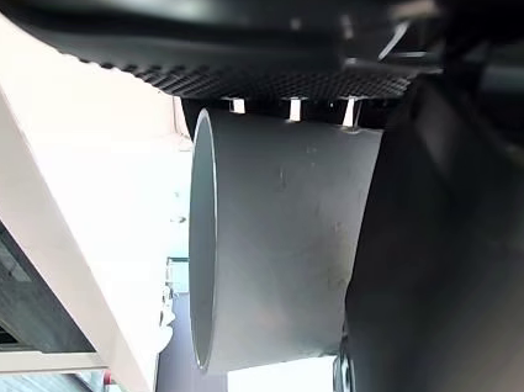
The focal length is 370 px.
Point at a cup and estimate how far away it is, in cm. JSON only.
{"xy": [284, 245], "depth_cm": 8.6}
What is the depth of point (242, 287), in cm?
8.6
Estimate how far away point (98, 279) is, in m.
0.331
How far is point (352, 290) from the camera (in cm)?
7.3
